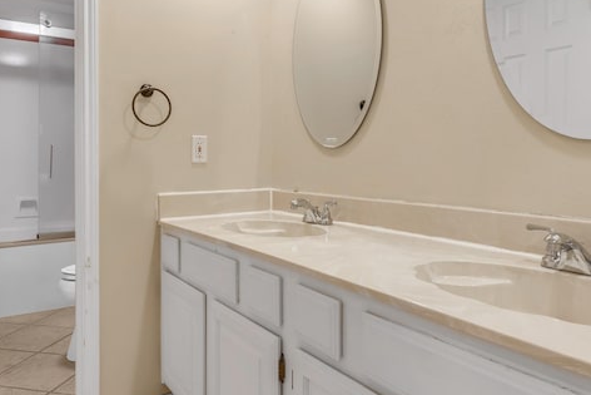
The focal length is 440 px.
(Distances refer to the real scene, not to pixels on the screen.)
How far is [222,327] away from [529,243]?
894 mm

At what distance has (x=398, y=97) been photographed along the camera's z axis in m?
1.48

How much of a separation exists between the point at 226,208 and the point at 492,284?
3.97ft

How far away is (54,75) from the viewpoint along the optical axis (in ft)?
11.1

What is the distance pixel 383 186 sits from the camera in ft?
5.08

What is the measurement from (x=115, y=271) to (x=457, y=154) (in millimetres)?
1337

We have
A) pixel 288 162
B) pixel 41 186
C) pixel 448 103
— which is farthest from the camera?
pixel 41 186

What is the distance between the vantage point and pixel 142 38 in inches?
68.1

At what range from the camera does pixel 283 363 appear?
114cm

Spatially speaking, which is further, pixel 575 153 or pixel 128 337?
pixel 128 337

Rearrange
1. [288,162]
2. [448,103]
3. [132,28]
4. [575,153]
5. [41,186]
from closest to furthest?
[575,153] < [448,103] < [132,28] < [288,162] < [41,186]

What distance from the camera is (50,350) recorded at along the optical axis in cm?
240

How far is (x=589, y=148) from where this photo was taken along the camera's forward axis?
1.05 metres

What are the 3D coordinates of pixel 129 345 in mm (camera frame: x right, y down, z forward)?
(-676, 598, 1794)

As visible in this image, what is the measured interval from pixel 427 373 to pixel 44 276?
3.04 m

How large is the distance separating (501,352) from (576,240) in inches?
21.3

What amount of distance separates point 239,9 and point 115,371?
1643 mm

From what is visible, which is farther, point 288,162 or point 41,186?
point 41,186

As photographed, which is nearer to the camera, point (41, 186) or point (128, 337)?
point (128, 337)

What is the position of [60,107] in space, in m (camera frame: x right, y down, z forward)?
(-1.91, -0.73, 3.45)

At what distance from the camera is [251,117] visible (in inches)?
80.5

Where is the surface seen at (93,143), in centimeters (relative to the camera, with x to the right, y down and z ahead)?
(-78, -21, 164)

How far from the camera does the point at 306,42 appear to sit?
1.87m
